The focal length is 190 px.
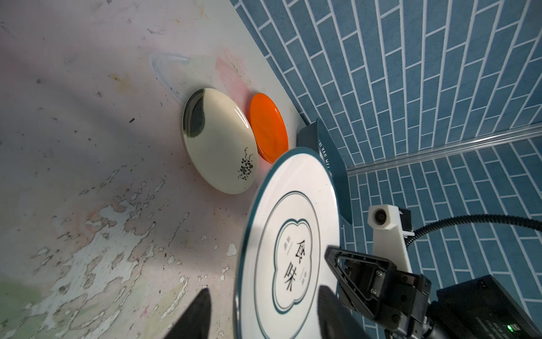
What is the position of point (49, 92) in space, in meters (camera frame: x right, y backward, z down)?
(-0.174, -0.154, -0.071)

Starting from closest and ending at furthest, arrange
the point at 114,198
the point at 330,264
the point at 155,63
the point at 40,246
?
the point at 40,246 → the point at 114,198 → the point at 330,264 → the point at 155,63

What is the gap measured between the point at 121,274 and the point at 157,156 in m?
0.115

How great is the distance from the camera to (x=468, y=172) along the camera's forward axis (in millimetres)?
699

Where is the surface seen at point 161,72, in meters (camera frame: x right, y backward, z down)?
(-0.130, -0.240, -0.134)

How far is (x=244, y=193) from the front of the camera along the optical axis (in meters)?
0.333

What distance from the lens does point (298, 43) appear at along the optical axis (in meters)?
0.486

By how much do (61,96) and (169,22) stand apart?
18.0 cm

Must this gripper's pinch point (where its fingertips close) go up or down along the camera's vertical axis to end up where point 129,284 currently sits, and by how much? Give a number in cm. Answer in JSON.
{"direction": "down", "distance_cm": 3.4}

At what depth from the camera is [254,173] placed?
1.136ft

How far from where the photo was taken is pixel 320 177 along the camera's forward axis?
0.618ft

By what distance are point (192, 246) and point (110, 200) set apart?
0.098 metres

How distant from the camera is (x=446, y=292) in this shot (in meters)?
0.226

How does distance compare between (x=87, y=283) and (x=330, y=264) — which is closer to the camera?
(x=87, y=283)

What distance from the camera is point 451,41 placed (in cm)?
45.0

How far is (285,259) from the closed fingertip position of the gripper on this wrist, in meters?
0.055

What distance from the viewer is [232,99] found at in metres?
0.351

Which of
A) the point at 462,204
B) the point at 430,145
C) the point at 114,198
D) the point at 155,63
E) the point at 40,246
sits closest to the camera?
the point at 40,246

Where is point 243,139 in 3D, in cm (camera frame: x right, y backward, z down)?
(-3.9, -34.9, -7.9)

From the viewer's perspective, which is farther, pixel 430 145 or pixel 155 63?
pixel 430 145

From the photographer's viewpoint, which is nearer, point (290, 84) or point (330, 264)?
point (330, 264)

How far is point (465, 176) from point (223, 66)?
907 mm

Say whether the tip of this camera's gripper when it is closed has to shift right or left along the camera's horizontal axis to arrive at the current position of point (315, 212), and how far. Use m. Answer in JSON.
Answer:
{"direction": "right", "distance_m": 0.051}

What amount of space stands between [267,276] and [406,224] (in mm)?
213

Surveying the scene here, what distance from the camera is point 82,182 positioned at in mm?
162

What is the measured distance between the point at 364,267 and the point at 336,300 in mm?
163

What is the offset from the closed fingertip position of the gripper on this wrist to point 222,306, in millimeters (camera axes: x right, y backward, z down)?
(-55, -162, 101)
